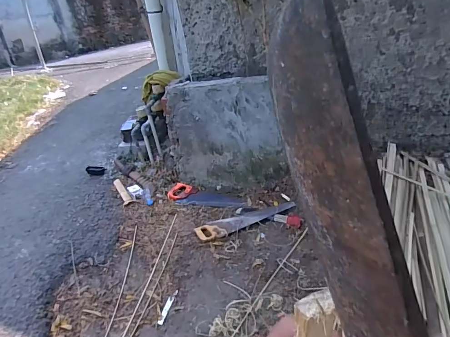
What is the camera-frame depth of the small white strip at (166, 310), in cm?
126.7
